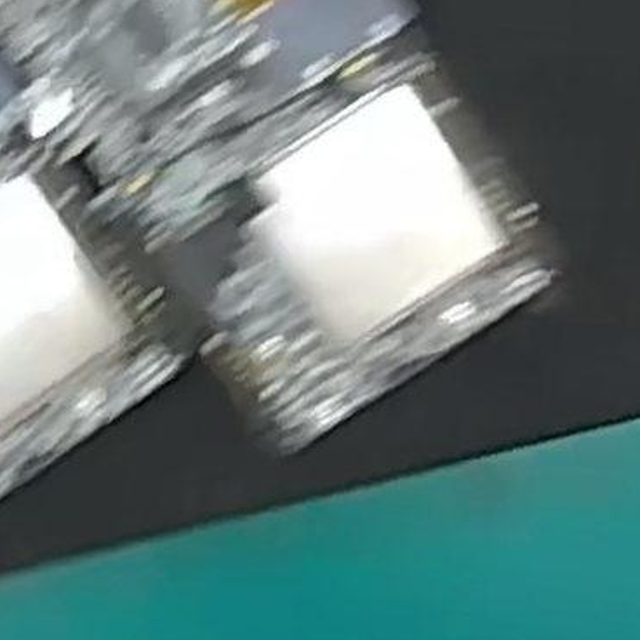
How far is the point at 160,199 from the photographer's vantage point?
286mm

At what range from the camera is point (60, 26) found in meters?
0.279

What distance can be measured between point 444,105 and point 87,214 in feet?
0.252

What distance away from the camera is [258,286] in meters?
0.288

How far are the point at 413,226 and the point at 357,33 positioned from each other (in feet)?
0.135

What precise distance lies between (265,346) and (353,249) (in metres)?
0.027

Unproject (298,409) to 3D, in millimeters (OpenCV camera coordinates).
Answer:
(-5, 18, 291)

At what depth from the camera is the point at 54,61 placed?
27.9 centimetres

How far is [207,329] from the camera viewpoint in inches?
11.35

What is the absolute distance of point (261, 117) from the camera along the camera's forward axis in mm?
286

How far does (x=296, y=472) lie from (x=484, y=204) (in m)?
0.068

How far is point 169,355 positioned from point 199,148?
0.043m

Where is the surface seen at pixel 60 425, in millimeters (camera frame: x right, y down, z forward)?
(-54, 22, 288)

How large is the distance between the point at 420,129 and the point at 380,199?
0.016m

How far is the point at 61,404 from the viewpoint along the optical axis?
28.7 centimetres

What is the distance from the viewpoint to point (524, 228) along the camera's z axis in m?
0.291

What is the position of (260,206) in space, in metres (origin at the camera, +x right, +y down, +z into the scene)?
(-0.012, -0.023, 0.284)

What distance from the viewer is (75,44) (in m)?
0.280
